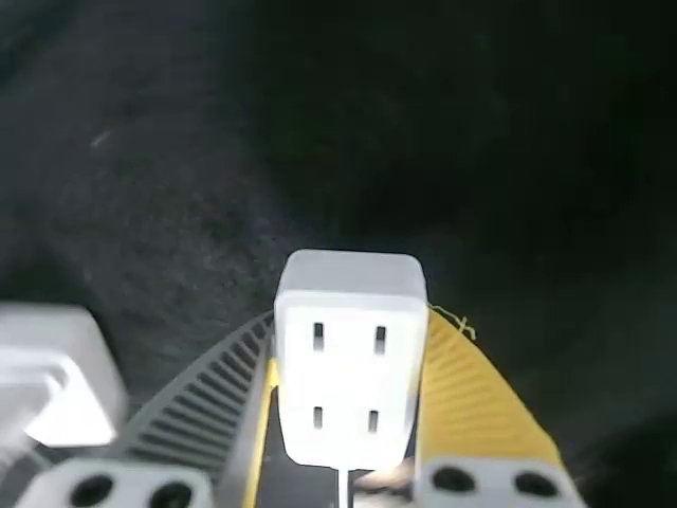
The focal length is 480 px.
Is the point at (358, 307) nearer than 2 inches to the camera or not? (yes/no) no
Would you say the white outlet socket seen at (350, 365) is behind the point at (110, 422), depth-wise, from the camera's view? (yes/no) no
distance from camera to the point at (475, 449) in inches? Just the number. 3.2
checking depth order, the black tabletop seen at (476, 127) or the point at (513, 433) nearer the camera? point at (513, 433)
